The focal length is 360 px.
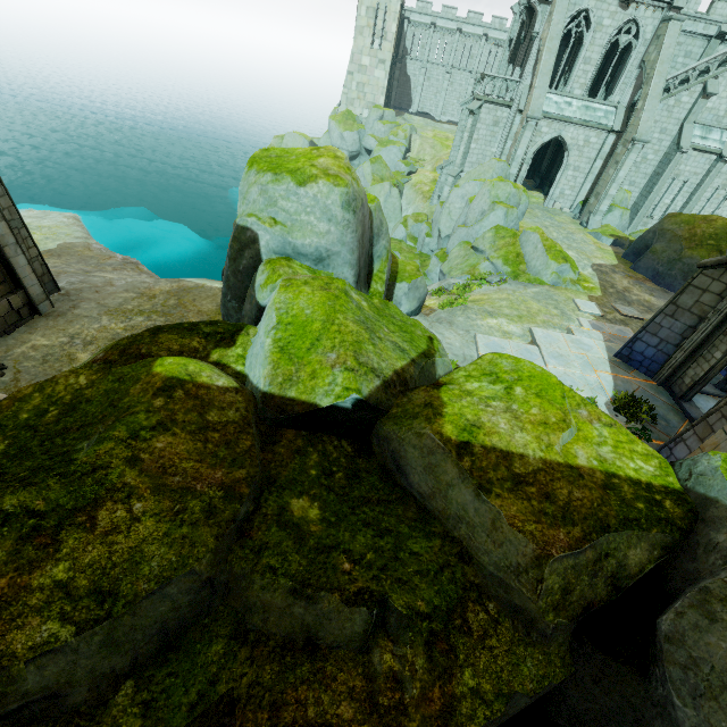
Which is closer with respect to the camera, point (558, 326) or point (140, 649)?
point (140, 649)

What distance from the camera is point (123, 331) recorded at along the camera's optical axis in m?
15.1

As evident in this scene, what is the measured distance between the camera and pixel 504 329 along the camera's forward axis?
43.4 feet

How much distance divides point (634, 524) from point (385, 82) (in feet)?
182

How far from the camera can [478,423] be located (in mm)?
3523

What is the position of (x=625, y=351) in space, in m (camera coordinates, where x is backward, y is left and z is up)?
(-12.29, -8.85, 0.40)

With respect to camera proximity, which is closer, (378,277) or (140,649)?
(140,649)

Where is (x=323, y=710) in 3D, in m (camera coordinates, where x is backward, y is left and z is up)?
(-2.44, 0.27, -2.33)

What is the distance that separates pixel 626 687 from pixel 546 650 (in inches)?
26.3

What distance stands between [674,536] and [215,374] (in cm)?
436

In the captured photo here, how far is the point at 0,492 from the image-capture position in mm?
2613

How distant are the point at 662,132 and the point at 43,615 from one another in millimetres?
39347

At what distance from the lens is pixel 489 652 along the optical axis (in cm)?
276

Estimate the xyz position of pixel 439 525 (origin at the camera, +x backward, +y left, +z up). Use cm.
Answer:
(-332, -69, -148)

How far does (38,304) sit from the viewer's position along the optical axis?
47.9 feet

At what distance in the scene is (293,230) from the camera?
6582 mm

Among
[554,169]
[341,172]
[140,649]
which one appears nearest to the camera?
[140,649]

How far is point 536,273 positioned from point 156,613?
64.2ft

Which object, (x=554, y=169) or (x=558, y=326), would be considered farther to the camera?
(x=554, y=169)

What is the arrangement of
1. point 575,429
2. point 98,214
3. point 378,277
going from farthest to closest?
1. point 98,214
2. point 378,277
3. point 575,429

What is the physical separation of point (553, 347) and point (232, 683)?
41.9 feet

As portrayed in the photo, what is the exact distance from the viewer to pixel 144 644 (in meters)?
2.46

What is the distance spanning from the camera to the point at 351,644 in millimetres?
2686
